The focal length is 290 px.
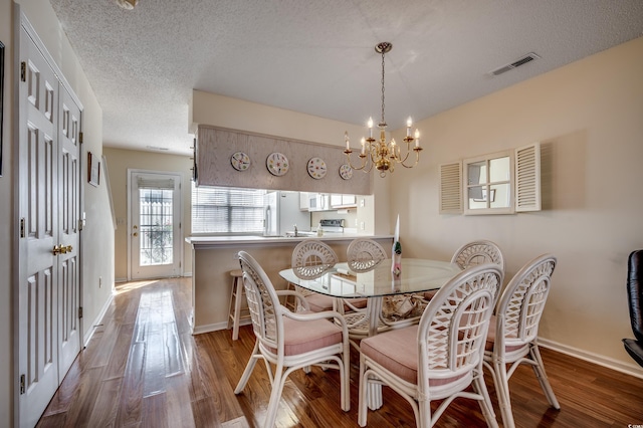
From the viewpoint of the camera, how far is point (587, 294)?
2.48 meters

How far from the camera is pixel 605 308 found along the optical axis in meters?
2.38

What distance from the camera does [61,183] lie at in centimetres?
209

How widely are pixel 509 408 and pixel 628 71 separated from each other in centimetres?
269

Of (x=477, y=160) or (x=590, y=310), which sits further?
(x=477, y=160)

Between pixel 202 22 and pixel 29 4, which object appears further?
pixel 202 22

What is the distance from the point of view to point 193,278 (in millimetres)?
3094

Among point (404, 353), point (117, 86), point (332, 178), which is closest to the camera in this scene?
point (404, 353)

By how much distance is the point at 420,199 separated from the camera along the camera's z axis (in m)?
4.02

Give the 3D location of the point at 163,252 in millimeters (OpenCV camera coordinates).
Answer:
(-3233, 790, 5902)

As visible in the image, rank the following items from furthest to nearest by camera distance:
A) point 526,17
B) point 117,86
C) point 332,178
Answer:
point 332,178 → point 117,86 → point 526,17

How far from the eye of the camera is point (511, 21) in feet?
6.68

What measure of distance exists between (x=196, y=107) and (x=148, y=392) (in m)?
2.66

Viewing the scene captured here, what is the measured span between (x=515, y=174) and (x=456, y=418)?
2290 mm

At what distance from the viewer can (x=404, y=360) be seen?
4.59 feet

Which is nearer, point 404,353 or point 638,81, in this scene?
point 404,353

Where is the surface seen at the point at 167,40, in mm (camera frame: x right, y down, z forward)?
(-1212, -1363, 2271)

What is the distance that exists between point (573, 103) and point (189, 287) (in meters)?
5.63

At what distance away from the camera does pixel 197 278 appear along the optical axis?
122 inches

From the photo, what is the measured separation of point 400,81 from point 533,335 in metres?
2.44

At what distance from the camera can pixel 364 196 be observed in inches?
179

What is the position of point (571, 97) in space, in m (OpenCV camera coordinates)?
(2.24, -1.04, 2.60)

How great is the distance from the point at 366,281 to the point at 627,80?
8.60 ft
